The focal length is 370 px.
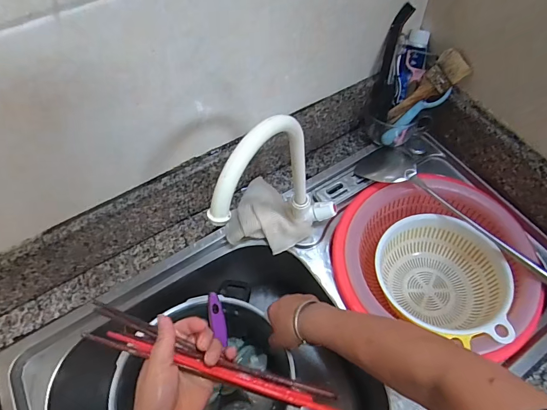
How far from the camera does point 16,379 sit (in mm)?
534

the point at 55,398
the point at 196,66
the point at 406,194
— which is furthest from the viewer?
the point at 406,194

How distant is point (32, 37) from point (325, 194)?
44.6 centimetres

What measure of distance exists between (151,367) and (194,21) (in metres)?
0.377

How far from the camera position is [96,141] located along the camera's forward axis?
0.469m

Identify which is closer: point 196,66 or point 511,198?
point 196,66

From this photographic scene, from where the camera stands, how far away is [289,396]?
398 mm

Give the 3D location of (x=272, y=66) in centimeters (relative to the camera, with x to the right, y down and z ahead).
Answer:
(-0.1, -19.9, 52.8)

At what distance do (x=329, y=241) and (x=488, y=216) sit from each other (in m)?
0.280

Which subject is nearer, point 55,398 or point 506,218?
point 55,398

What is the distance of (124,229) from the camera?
0.590 meters

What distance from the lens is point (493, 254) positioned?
57.3 centimetres

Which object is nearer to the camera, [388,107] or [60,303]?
[60,303]

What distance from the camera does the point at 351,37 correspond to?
22.94 inches

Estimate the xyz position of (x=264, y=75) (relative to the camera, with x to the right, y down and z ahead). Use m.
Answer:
(-0.012, -0.188, 0.532)

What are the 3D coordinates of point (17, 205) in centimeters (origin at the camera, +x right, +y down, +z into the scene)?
(-32.3, 0.1, 49.1)

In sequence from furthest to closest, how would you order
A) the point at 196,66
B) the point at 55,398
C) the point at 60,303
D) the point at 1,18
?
the point at 60,303, the point at 55,398, the point at 196,66, the point at 1,18

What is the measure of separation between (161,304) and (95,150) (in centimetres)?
34.1

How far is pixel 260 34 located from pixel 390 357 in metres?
0.417

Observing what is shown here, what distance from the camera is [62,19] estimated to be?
1.176ft

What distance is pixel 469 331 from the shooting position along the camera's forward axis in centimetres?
51.2

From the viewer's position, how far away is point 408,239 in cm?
63.9

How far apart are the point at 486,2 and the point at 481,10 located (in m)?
0.013
